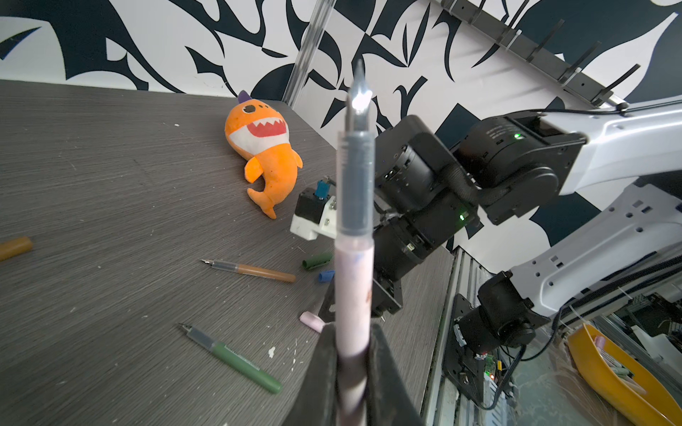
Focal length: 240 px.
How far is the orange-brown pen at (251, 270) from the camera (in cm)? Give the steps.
Actual span ≈ 12.3 cm
Edge pixels: (200, 261), (295, 279)
Apparent span = √((295 - 200)² + (279 - 261)²) = 97 px
Depth = focal length × actual span / apparent span = 240 × 12.3 / 97 = 30.4 cm
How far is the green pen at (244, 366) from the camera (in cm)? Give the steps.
Actual span ≈ 12.1 cm
Edge pixels: (181, 323), (279, 391)
Apparent span = √((279 - 181)² + (391 - 323)²) = 119 px
Depth = focal length × actual span / apparent span = 240 × 12.1 / 119 = 24.4 cm
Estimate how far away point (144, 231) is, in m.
0.292
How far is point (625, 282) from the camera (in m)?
0.542
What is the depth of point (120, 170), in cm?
33.3
